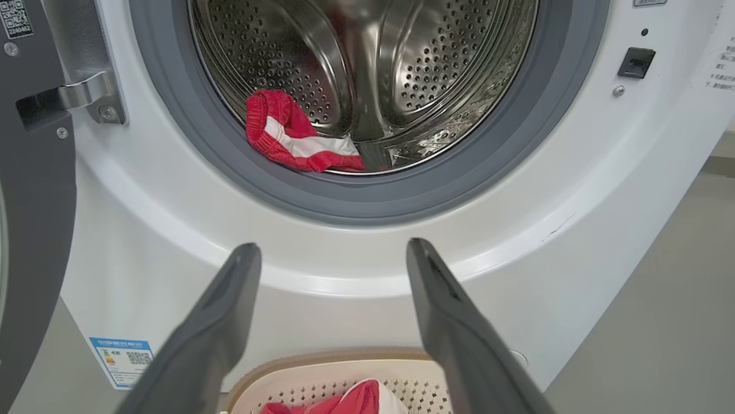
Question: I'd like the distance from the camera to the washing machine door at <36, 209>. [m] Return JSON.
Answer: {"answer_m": 0.208}

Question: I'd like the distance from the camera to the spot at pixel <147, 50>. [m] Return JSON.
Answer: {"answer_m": 0.243}

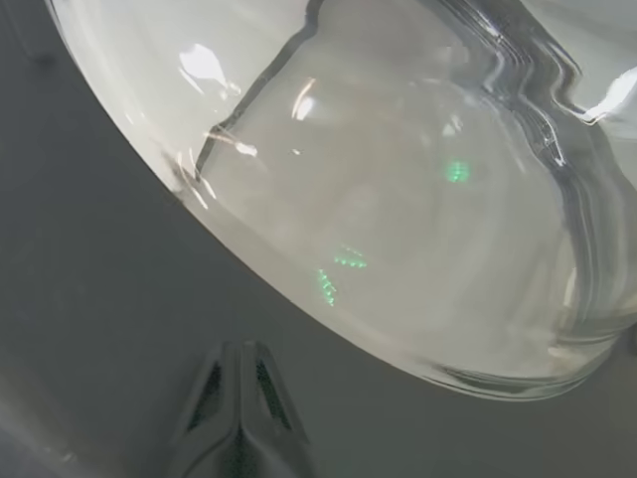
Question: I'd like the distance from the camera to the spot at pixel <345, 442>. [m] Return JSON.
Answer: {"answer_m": 0.125}

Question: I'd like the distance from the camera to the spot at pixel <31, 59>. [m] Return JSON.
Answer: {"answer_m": 0.120}

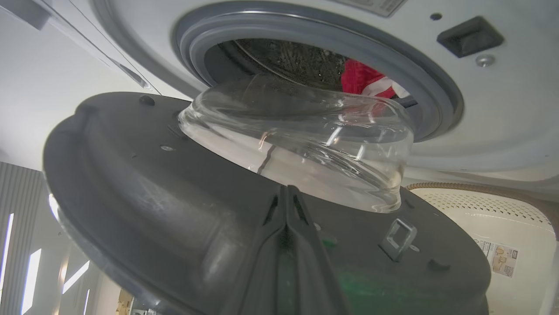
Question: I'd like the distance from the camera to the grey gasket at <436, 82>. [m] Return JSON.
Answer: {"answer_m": 0.143}

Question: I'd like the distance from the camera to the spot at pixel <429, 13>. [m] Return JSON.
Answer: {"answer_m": 0.089}

